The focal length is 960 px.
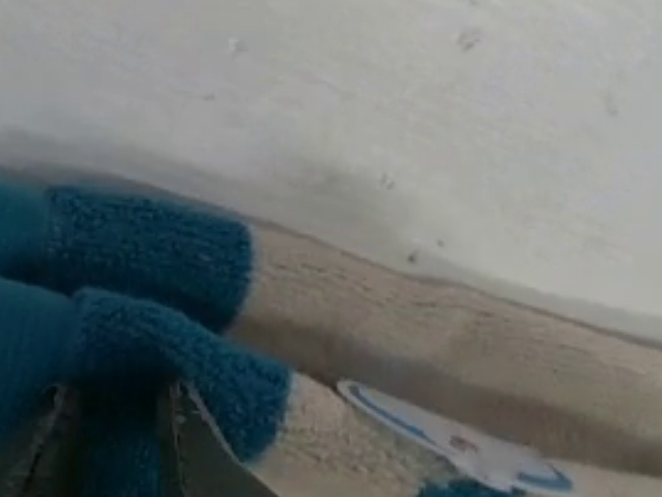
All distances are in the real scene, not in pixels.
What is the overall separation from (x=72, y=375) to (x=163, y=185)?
4.6 cm

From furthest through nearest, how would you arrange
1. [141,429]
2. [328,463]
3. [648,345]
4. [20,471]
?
[648,345]
[328,463]
[141,429]
[20,471]

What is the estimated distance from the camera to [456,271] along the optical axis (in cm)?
20.6

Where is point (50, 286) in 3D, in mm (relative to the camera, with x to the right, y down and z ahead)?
(-50, 7, 165)

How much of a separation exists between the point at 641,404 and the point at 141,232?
0.391 ft

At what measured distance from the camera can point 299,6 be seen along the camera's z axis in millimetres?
176

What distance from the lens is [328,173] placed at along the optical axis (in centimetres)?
19.0

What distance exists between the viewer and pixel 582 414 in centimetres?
21.9

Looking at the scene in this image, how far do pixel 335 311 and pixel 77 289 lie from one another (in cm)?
5.3

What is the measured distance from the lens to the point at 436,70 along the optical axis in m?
0.188

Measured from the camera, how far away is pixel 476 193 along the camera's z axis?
0.656 feet

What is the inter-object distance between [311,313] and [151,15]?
65 mm

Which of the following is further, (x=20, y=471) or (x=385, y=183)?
(x=385, y=183)

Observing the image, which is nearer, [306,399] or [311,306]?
[306,399]

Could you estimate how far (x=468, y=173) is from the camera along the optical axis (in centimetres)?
19.8

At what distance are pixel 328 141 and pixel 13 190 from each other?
0.061 meters

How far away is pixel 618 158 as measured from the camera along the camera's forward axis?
0.674 feet

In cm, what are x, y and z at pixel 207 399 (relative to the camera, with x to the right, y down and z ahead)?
(-2.1, 2.5, 16.1)

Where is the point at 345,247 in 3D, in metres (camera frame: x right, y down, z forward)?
(0.002, 0.000, 0.197)

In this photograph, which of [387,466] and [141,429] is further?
[387,466]

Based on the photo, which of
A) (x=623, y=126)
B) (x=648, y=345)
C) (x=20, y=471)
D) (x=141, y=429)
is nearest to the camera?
(x=20, y=471)

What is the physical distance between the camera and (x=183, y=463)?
106mm
